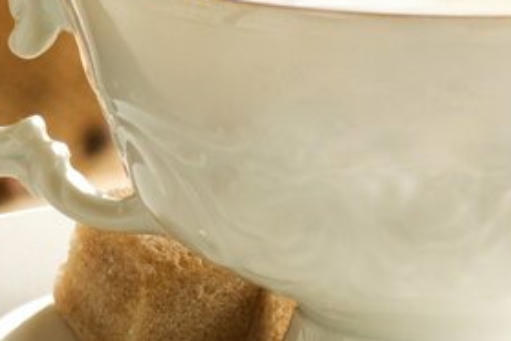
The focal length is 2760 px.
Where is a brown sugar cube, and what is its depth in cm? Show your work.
Location: (162, 305)
Opposite edges: (57, 281), (284, 332)
Apparent size = sqrt((284 - 57)**2 + (332 - 281)**2) = 233 px
Actual size ~ 2.8 cm
Depth = focal length * actual size / apparent size = 2760 * 2.8 / 233 = 33.2 cm
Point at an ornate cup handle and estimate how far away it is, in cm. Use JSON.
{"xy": [24, 43], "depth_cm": 31.6}
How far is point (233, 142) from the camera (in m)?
0.288
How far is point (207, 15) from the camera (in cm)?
27.9
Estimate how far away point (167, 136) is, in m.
0.296
